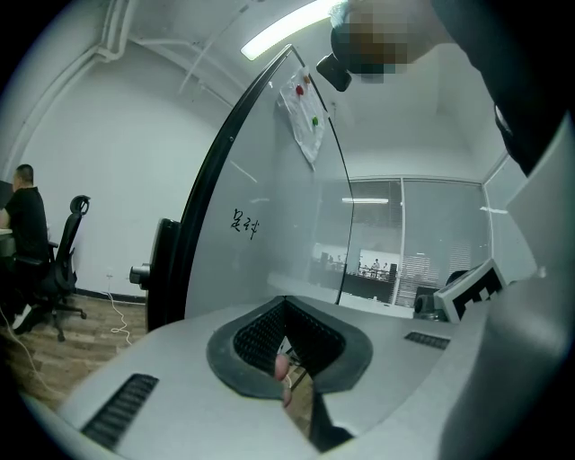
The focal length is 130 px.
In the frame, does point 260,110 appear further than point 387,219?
No

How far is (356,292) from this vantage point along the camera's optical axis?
1.514m

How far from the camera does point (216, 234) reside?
14.5 cm

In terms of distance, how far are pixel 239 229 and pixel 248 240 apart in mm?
23

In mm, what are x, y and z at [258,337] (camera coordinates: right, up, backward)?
(-17, -65, -69)

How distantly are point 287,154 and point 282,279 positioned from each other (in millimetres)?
254

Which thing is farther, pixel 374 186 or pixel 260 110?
pixel 374 186

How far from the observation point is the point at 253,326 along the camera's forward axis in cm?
6.7

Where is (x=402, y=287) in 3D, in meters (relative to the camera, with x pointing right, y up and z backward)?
(1.368, -0.678, -1.241)

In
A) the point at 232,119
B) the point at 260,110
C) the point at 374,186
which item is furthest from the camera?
the point at 374,186

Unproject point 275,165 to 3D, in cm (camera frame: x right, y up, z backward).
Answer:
(-1.8, 11.1, -21.8)

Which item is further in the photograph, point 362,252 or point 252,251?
point 362,252

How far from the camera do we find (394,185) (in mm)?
1515

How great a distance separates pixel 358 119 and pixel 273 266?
3003mm

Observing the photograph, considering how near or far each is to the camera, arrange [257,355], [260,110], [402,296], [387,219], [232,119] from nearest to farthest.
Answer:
1. [257,355]
2. [232,119]
3. [260,110]
4. [402,296]
5. [387,219]

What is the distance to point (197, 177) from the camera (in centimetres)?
12.3

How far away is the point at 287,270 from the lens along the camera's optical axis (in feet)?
0.937

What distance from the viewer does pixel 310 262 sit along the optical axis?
15.56 inches

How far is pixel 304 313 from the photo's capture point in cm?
8.0

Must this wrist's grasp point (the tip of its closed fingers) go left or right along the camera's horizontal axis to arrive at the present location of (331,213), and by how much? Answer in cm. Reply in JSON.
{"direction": "right", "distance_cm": 17.4}

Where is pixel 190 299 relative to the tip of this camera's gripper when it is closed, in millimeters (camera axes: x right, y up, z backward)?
(-113, -22, -10)

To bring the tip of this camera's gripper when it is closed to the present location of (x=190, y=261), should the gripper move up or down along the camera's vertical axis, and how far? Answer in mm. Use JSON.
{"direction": "up", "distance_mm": 21}

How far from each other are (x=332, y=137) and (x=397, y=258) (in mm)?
1601

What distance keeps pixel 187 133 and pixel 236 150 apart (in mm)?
2209

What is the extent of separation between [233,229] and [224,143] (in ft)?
0.347

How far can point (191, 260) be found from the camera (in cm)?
12.2

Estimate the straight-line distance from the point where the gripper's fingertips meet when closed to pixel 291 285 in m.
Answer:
0.214
